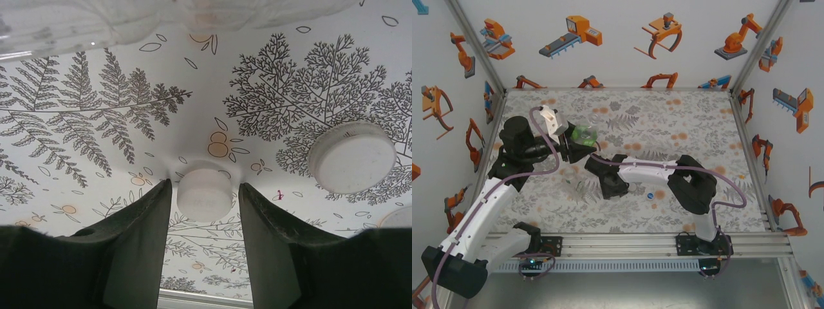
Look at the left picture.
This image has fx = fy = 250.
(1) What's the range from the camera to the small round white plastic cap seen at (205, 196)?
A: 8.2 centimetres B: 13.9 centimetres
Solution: B
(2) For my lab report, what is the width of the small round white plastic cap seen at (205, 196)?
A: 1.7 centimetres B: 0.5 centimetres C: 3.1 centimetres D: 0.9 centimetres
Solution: C
